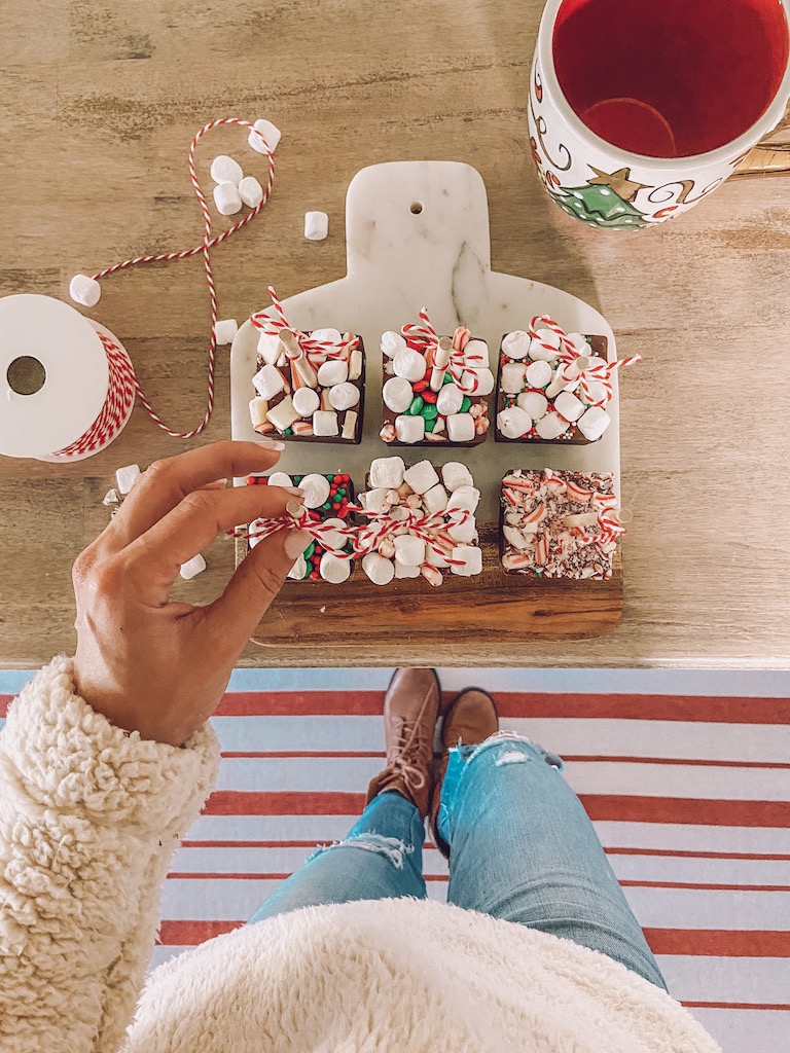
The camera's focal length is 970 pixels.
[request] What's the distance between the brown leather boot at (461,732) and the ripped jeans at (488,856)?
[reply] Around 34.7 cm, point to point.
[request] Depth reading at the ripped jeans at (488,856)?
[reply] The depth is 96.6 cm.
[request] What distance separates the brown leather boot at (461,732) from the camera?
[reply] I'd estimate 130.9 cm.
